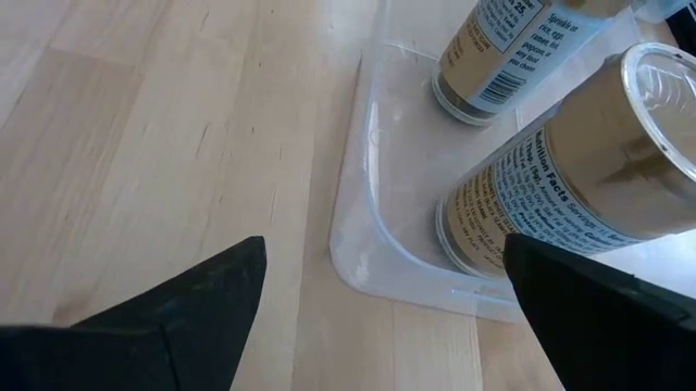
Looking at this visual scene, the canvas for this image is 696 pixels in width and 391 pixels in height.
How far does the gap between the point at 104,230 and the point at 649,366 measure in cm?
18.2

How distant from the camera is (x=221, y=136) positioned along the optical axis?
0.608 ft

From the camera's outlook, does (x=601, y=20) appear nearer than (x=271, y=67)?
Yes

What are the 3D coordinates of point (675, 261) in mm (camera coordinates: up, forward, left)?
(-45, 244, -228)

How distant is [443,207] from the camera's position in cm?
19.2

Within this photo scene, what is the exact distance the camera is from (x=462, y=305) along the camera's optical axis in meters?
0.183

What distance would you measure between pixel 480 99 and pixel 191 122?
0.162m

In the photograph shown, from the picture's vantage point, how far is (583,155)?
11.5 centimetres

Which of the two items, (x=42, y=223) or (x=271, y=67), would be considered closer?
(x=42, y=223)

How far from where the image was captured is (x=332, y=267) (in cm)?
17.3

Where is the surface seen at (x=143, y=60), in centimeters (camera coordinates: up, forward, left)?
(7.4, 19.1, 11.1)

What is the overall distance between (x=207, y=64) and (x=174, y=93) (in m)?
0.027

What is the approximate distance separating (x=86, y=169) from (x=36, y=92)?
0.159ft

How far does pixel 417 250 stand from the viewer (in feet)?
0.622

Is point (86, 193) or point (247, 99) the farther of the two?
point (247, 99)

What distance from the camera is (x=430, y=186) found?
0.209 metres

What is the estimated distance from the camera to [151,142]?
0.173m
